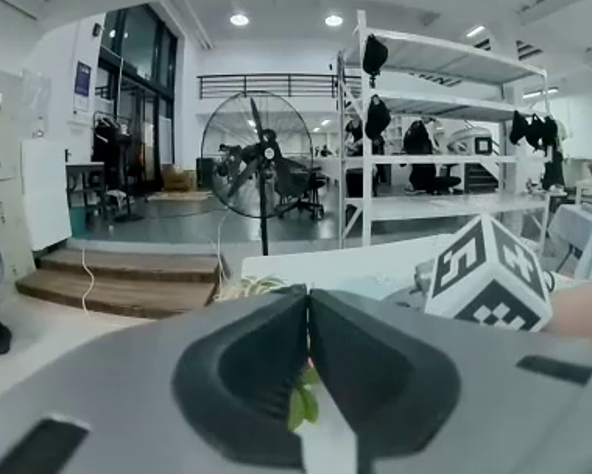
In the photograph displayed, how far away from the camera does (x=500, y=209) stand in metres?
1.52

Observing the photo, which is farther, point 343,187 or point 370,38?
point 343,187

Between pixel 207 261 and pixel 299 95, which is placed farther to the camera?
pixel 299 95

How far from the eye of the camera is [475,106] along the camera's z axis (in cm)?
131.0

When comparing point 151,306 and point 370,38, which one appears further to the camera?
point 151,306

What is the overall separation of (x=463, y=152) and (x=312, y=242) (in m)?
1.53

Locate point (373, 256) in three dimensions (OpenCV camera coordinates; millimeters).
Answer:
(212, 59, 647)

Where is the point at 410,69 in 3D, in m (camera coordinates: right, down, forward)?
(1.075, -1.499, 1.667)

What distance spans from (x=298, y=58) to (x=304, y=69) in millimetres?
420

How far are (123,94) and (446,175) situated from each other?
5733 mm

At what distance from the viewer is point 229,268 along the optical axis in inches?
83.66

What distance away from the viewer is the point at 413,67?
1.62 meters

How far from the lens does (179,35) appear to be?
4.68m

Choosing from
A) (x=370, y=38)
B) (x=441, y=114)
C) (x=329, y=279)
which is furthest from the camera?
(x=441, y=114)

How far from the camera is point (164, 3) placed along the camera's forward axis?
3.21 metres

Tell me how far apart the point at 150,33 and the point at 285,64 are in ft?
13.30

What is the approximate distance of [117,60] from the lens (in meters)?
2.80

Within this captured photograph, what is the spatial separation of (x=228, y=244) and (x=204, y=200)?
2.48 m

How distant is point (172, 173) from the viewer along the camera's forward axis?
16.876 ft

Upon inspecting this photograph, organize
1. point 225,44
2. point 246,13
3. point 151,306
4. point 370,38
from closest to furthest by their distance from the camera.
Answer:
1. point 370,38
2. point 151,306
3. point 246,13
4. point 225,44

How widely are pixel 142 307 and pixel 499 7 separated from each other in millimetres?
4543

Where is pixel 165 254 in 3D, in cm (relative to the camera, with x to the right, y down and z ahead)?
(-115.6, 19.8, 201.8)

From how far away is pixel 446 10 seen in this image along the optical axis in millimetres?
1444
